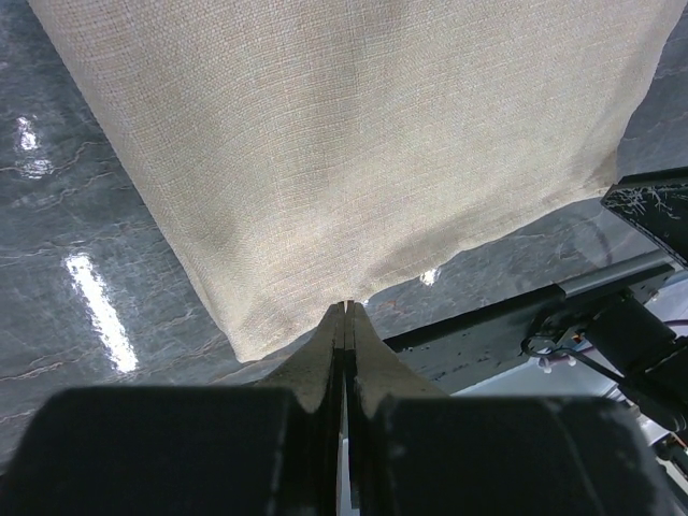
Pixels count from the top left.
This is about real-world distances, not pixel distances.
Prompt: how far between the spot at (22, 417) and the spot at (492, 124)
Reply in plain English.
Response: Just about 260 millimeters.

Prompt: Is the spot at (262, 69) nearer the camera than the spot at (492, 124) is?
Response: Yes.

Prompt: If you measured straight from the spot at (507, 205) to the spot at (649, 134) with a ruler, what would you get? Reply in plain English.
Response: roughly 114 millimeters

